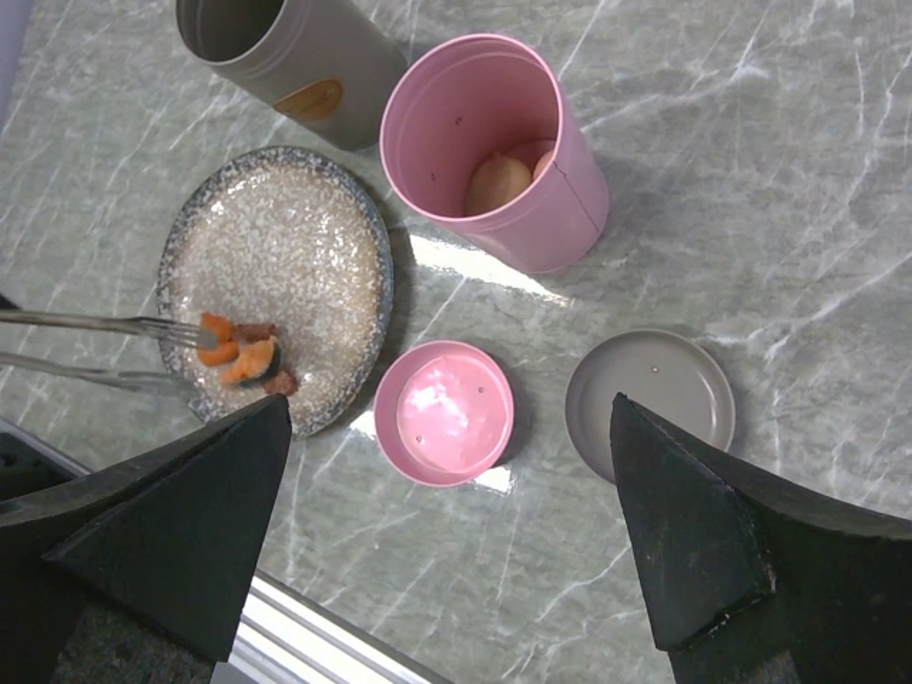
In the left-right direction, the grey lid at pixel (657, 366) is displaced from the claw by 14.0 cm right.
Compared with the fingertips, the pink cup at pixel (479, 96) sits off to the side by 1.1 cm right.
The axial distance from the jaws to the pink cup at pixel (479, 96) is 26.7 cm.
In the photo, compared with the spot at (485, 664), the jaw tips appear higher.
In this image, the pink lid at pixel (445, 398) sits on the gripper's left.
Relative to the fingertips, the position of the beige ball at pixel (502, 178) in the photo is higher.
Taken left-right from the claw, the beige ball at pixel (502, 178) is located 2.9 cm right.
